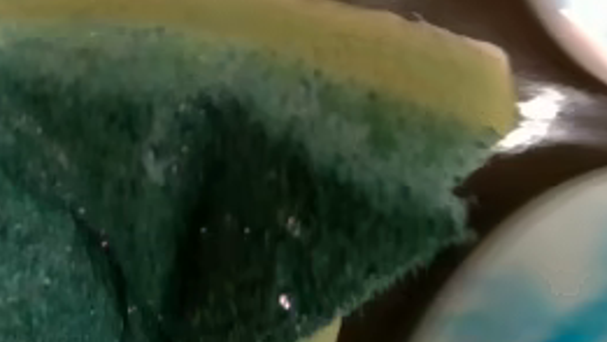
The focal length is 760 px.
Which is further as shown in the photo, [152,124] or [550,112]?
[550,112]

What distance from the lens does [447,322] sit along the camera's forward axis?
268mm

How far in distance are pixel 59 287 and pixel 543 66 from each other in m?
0.22

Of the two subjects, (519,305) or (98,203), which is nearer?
(98,203)

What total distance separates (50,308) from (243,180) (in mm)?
26

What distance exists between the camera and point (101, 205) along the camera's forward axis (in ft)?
0.26

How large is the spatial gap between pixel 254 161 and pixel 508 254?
0.20m

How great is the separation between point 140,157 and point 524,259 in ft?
0.71

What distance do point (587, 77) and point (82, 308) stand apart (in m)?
0.23

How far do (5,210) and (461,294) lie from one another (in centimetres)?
20.9

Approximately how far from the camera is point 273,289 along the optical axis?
0.275ft

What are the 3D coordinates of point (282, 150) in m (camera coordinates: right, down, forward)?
(-0.003, -0.002, 0.084)

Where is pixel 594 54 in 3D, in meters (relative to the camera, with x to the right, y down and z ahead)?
(0.093, -0.038, 0.267)

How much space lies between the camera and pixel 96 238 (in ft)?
0.26

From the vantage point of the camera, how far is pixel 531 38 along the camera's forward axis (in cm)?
26.1

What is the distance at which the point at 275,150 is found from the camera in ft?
0.28

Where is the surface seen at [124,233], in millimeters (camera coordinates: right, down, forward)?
(-19, 7, 80)

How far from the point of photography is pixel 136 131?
0.08 m

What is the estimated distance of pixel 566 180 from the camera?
27.8 cm

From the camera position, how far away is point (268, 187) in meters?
0.08
